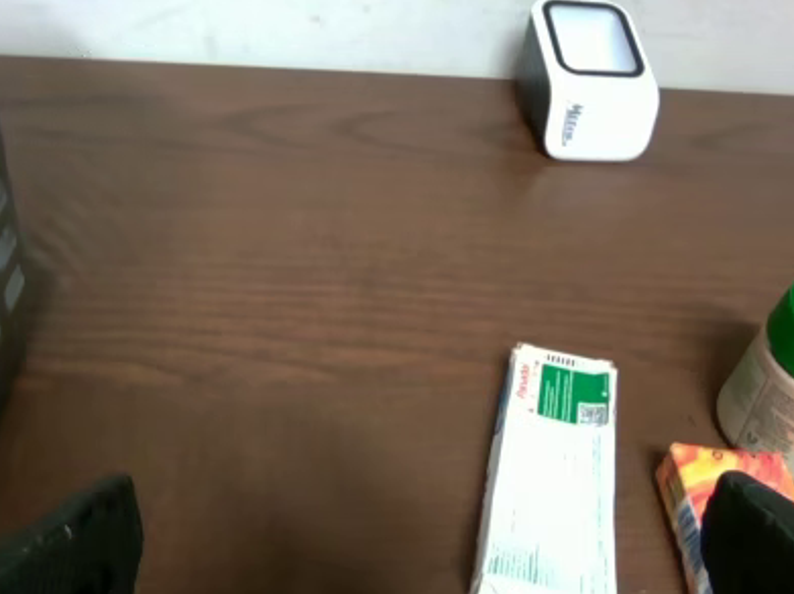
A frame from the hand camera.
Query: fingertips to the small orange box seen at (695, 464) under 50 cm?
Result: yes
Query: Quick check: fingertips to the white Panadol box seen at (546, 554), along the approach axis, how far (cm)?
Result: 11.1 cm
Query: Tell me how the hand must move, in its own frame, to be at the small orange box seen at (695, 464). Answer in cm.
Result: 12.0 cm right, 12.9 cm down and 15.1 cm forward
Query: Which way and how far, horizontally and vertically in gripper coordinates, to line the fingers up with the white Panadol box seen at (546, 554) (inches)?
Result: 1.9 in right and 5.4 in down
